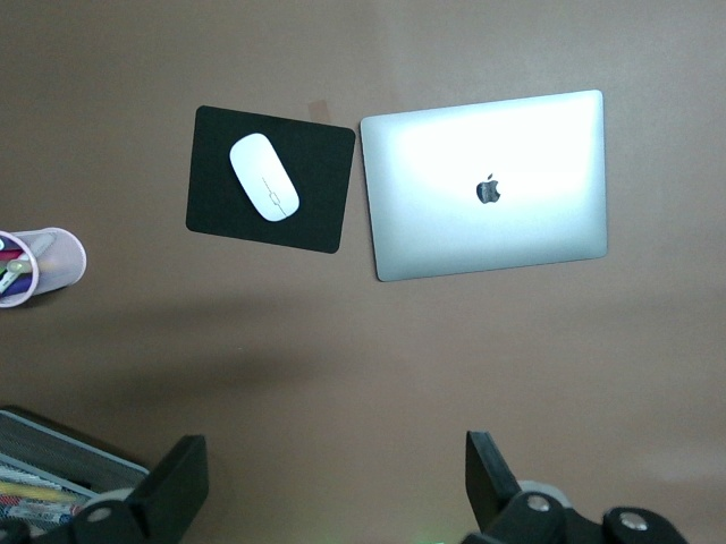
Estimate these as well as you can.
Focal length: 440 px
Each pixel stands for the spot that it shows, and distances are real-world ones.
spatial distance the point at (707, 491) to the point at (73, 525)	31.9 in
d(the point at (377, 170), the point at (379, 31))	6.6 in
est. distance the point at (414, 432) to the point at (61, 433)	19.0 in
